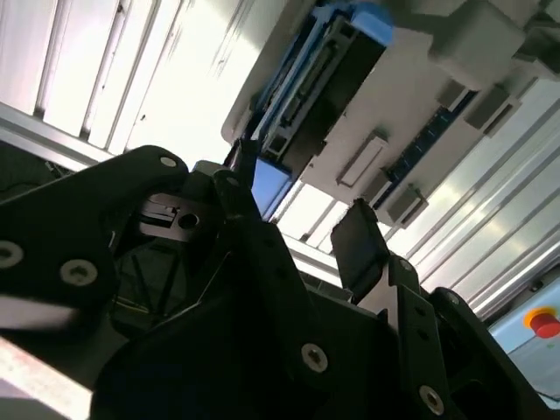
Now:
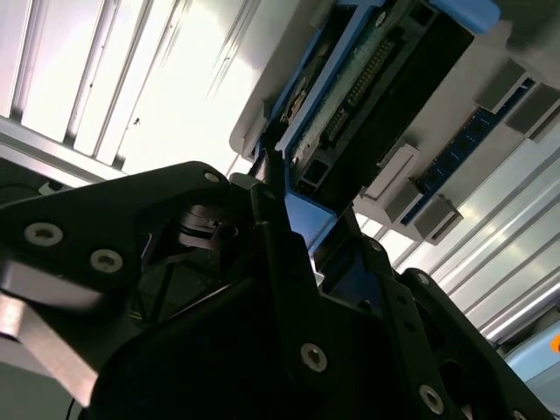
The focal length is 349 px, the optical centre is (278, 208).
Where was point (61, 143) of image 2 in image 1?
[78, 137]
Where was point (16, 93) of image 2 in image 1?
[39, 94]
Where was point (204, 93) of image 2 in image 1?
[200, 93]
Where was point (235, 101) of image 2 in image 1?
[228, 100]
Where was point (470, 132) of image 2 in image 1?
[431, 128]
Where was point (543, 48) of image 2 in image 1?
[446, 58]
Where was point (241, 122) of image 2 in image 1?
[231, 116]
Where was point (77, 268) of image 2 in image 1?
on the gripper
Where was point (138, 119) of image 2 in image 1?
[144, 116]
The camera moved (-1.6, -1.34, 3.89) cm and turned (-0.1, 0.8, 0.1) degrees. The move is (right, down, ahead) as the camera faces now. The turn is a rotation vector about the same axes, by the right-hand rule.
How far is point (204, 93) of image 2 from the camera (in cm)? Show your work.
Same point in image 1: (200, 93)
Lens distortion: small
Corrected for the turn = (200, 93) rotated by (0.1, -0.8, -0.1) degrees = (195, 92)
Disparity in x = 195 - 204 = -9 px, too small to triangulate
Depth by eye ≈ 25.9 cm
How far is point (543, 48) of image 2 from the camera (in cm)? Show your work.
Same point in image 1: (446, 58)
Lens distortion: small
Corrected for the turn = (446, 58) rotated by (0.1, -0.8, -0.1) degrees = (440, 58)
Disparity in x = 440 - 543 = -103 px
Pixels from centre = 440 - 278 = 162 px
Depth = (focal length · move right - pixels from centre · move ahead) / disparity = (349 · (-1.6) - 162 · 3.89) / (-103) = (-558.4 - 630.18) / (-103) = -1188.58 / (-103) = 11.5 cm
